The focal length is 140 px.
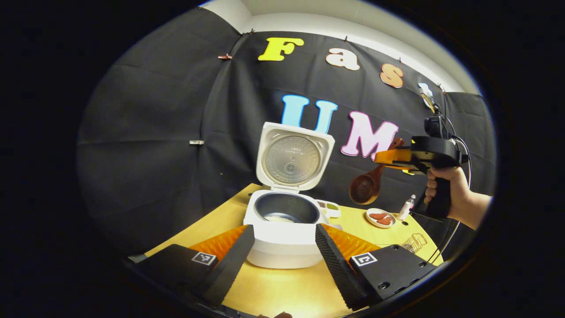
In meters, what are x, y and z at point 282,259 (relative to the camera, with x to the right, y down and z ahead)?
(-0.003, 0.244, 0.247)

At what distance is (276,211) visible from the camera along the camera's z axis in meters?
0.51

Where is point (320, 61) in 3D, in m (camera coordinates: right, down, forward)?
(0.241, -0.764, 0.680)

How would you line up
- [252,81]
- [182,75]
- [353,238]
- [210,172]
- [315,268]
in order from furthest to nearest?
1. [210,172]
2. [252,81]
3. [182,75]
4. [315,268]
5. [353,238]

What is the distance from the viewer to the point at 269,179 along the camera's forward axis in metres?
0.51

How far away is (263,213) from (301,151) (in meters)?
0.28

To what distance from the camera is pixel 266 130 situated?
42.8 centimetres

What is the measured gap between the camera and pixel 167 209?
60.9cm

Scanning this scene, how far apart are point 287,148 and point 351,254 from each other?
415 mm

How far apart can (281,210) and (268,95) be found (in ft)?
2.45

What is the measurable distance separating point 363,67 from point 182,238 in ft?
4.54

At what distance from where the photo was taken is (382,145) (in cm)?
73.4

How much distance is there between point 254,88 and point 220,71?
12.89 inches

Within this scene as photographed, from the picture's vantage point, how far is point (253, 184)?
2.873 feet

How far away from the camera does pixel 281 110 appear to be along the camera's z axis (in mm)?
804

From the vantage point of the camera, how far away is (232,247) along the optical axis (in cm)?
8.7

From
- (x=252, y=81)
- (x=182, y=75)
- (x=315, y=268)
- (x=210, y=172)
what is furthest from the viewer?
(x=210, y=172)

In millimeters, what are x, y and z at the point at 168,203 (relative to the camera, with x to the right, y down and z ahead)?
(-707, 282, 617)

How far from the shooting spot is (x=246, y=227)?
5.22 inches

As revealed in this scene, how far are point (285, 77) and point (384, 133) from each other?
745 mm

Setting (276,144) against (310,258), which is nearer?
(310,258)

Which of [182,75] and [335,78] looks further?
[335,78]

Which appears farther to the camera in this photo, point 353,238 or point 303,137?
point 303,137
